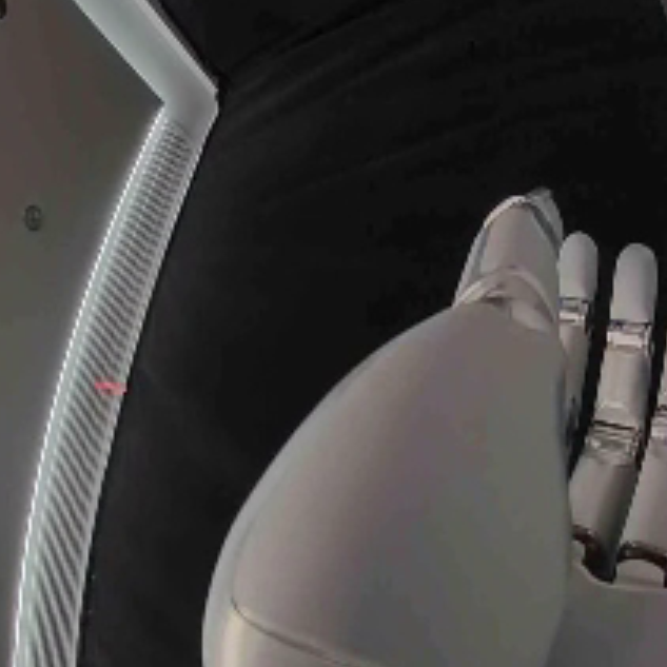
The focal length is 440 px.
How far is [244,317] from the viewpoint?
3.498ft

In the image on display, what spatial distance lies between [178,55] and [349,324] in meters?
1.15

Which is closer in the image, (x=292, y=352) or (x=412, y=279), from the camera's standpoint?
(x=412, y=279)

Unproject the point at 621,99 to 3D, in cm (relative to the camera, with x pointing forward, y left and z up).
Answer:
(56.4, -47.4, 32.4)

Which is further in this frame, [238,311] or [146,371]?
[146,371]

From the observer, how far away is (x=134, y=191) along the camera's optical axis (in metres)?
1.40

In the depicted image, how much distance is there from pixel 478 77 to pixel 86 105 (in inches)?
47.41

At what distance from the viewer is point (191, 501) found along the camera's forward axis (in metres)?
1.05

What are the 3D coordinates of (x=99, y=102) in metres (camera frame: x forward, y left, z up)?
(1.259, 0.798, 0.570)

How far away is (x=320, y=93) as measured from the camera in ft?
3.70

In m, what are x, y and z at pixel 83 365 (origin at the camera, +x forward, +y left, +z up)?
(1.319, 0.821, -0.089)

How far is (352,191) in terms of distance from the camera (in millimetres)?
926

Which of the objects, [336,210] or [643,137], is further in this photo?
[336,210]

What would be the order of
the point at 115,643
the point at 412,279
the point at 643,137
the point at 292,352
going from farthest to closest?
1. the point at 115,643
2. the point at 292,352
3. the point at 412,279
4. the point at 643,137

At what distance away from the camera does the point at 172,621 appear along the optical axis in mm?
1020

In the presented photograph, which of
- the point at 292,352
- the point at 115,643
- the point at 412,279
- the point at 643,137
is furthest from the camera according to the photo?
the point at 115,643

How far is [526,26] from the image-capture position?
0.74m

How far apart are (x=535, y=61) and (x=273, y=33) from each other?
96.7 centimetres

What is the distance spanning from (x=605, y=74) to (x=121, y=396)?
5.117 ft

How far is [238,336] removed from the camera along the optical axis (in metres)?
1.06

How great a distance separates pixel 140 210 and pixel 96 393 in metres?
0.50

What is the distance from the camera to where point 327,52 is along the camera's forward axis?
117.5cm

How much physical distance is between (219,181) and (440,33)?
0.79 m
